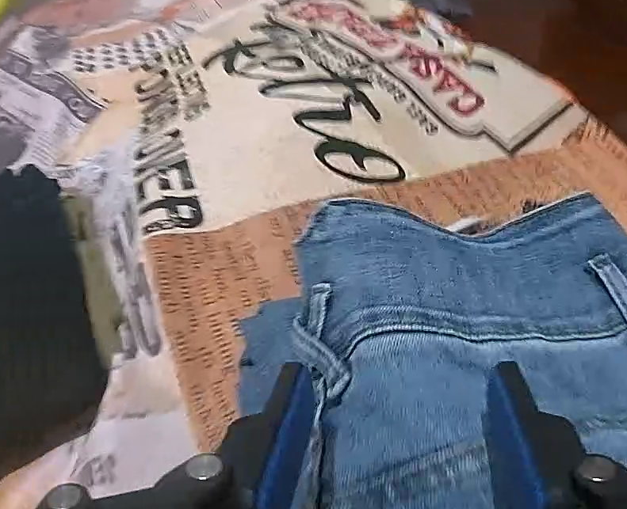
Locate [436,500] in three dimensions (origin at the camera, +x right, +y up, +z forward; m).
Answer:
(0.033, -0.071, 0.123)

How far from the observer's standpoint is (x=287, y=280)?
0.28m

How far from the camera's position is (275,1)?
1.671 ft

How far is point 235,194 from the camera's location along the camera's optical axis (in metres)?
0.31

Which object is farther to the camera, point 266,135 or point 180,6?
point 180,6

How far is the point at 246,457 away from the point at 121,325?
193mm

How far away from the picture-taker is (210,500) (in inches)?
2.85

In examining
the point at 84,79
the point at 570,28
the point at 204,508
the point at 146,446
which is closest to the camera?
the point at 204,508

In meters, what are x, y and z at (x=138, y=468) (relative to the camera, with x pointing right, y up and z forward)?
(-0.082, -0.094, 0.195)

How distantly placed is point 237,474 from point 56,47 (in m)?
0.59

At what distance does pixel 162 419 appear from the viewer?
0.22 metres

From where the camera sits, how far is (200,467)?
8.0 centimetres

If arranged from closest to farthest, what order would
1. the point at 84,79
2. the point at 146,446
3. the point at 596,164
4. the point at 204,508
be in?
the point at 204,508, the point at 146,446, the point at 596,164, the point at 84,79

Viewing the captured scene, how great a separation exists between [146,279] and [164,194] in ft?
0.22

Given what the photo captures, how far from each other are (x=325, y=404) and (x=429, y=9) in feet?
4.88

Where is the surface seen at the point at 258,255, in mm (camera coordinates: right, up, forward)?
(-32, 0, 285)

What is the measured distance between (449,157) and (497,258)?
17.1cm

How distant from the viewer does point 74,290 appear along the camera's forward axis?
10.44 inches

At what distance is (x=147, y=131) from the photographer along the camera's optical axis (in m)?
0.41

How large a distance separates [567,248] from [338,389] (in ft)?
0.41

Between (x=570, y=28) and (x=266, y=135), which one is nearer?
(x=266, y=135)

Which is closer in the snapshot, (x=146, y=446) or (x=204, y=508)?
(x=204, y=508)

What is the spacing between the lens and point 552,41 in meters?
1.48
